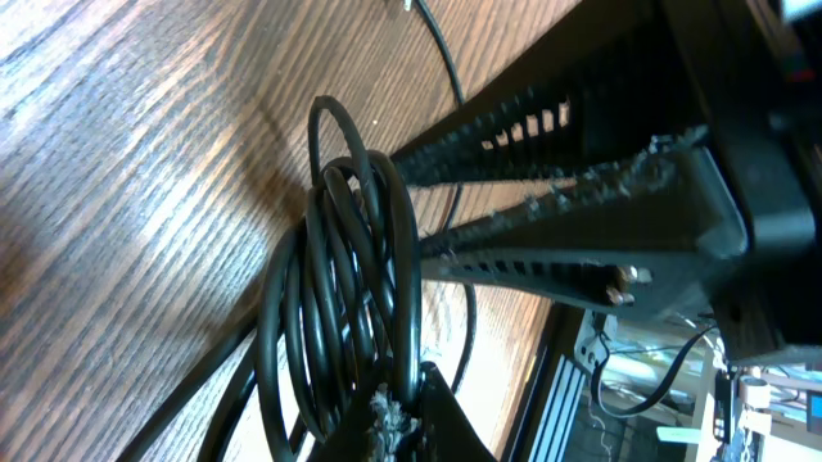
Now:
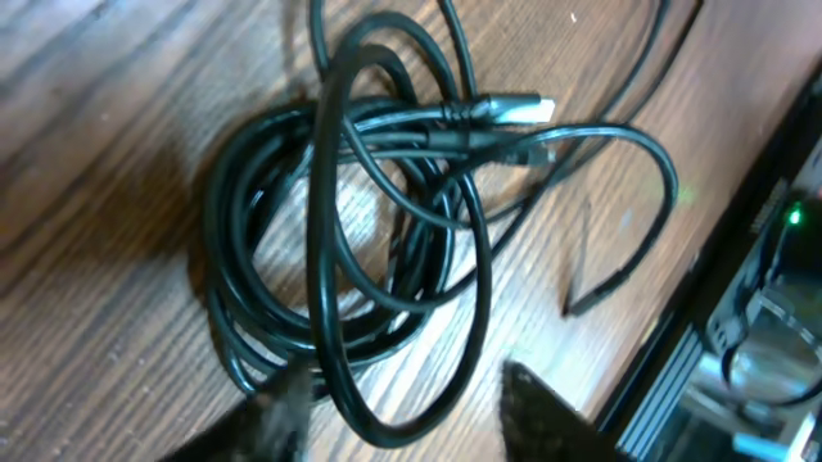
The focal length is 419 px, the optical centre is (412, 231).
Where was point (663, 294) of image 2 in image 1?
[535, 330]
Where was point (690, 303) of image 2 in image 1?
[559, 334]
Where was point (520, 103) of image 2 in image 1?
hidden
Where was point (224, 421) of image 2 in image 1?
on the gripper
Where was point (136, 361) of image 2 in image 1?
out of view
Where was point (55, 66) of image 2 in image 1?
out of view
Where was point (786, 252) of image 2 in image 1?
hidden
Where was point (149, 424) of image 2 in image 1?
out of view
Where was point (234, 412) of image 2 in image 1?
on the gripper
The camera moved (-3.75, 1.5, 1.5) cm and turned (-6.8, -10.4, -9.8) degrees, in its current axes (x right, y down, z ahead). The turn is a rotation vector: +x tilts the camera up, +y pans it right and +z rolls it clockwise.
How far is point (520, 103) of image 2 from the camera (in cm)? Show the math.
Same point in image 1: hidden, so can't triangulate
Depth by eye: about 14.6 cm
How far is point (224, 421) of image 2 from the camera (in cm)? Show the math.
Same point in image 1: it moves with the camera, so can't triangulate
Depth by eye: about 6.3 cm
